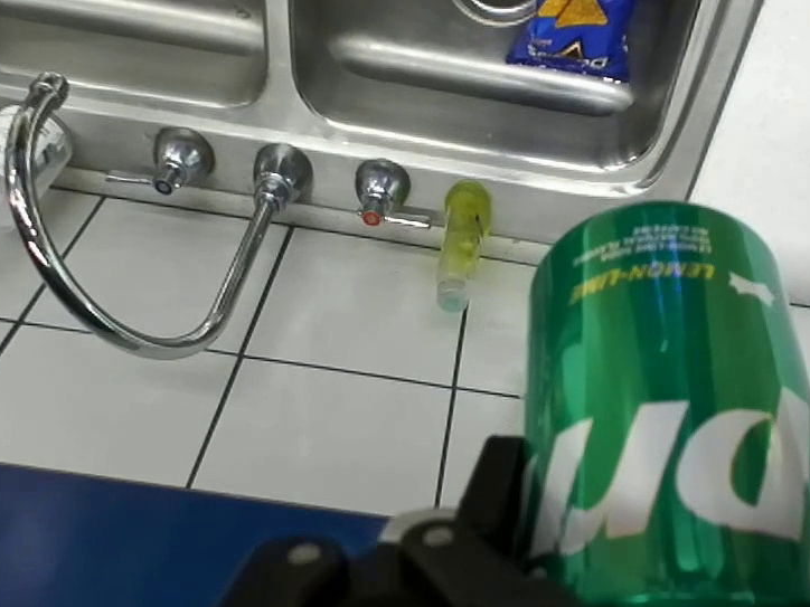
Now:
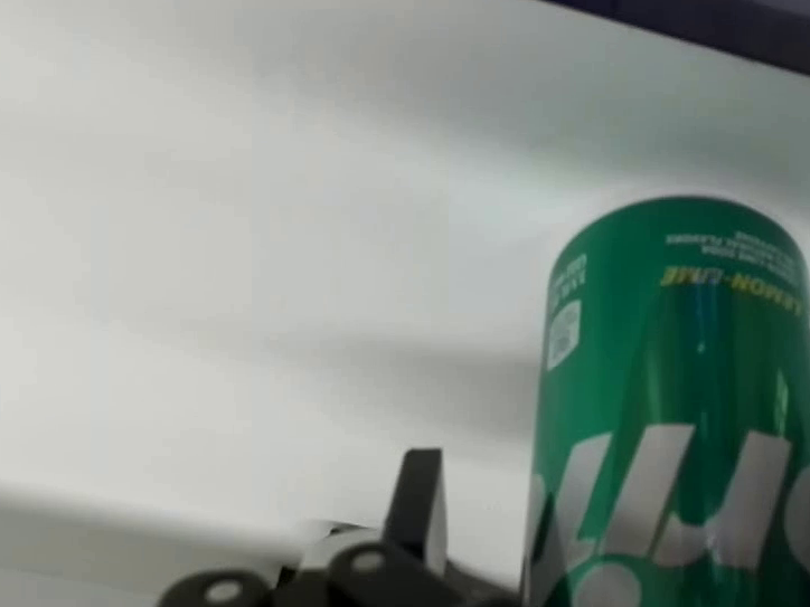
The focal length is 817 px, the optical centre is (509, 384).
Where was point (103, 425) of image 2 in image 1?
out of view
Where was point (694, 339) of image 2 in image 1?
moved
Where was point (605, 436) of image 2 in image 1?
moved
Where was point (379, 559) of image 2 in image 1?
on the gripper
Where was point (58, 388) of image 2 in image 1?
out of view
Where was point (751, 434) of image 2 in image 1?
moved
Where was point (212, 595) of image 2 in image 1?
on the gripper
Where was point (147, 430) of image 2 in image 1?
out of view
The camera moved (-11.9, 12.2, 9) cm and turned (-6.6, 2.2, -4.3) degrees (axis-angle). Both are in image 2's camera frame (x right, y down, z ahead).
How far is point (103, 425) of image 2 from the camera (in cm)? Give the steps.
Same point in image 1: out of view, so can't triangulate
Depth ≈ 26.5 cm
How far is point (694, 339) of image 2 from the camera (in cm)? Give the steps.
Same point in image 1: it moved, so can't triangulate
Depth ≈ 14.5 cm
